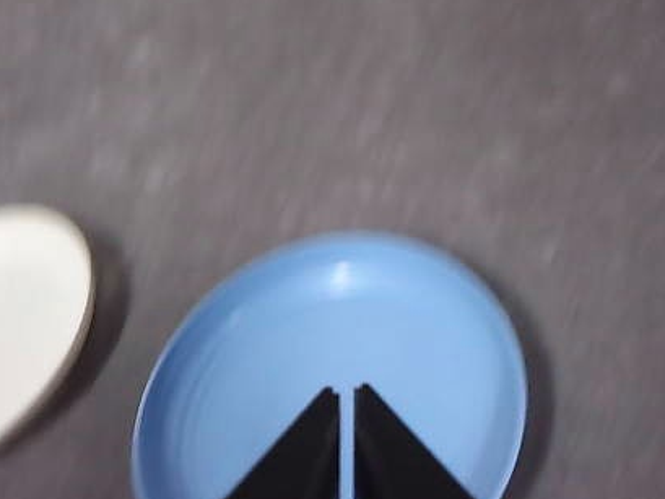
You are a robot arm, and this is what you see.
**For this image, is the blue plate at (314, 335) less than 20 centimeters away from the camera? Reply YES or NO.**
NO

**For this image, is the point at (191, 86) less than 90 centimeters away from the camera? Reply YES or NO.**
YES

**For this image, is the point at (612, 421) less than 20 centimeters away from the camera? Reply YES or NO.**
NO

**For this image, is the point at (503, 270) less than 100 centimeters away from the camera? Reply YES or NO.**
YES

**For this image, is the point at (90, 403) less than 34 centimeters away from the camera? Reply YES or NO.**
NO

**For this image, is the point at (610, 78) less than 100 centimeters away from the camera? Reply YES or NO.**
YES

